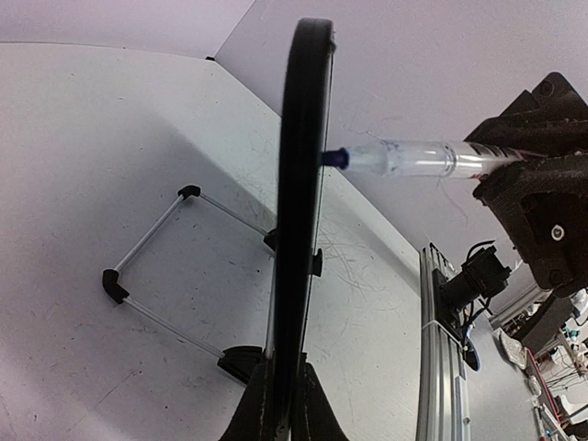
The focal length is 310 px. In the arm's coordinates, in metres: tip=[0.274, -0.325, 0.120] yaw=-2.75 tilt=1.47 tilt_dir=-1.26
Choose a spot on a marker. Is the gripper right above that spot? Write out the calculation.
Marker: pixel (435, 160)
Where the gripper would land: (168, 436)
Gap right in the image ≈ -0.012 m (as if seen from straight overhead; perspective puts the point's pixel right of the landing spot)
Gap up in the image ≈ 0.014 m
Image right, in the arm's axes = (cos(yaw), sin(yaw)) = (cos(-2.75), sin(-2.75)) = (-0.924, -0.382)
Image up, in the arm's axes = (-sin(yaw), cos(yaw)) = (0.382, -0.924)
Move = gap right · image right + gap up · image up = -0.012 · (-0.924, -0.382) + 0.014 · (0.382, -0.924) = (0.016, -0.008) m
Goal = tip + move = (0.274, -0.325) + (0.016, -0.008) = (0.290, -0.333) m
Length of the move = √(0.016² + (-0.008)²) = 0.018 m
Lined up (within 0.02 m)? 0.018 < 0.02, so yes
